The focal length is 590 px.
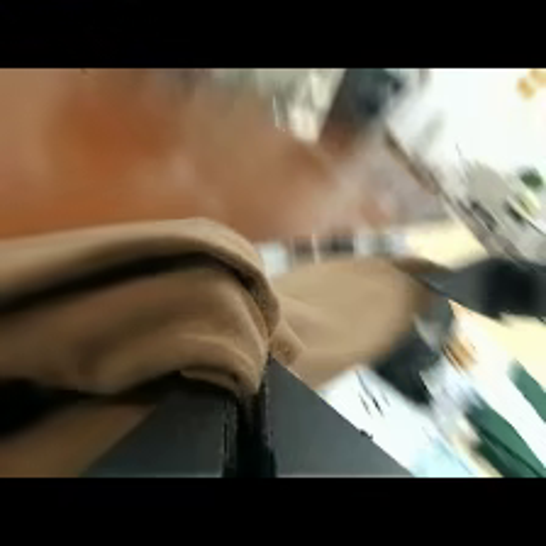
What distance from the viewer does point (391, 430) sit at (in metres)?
1.099
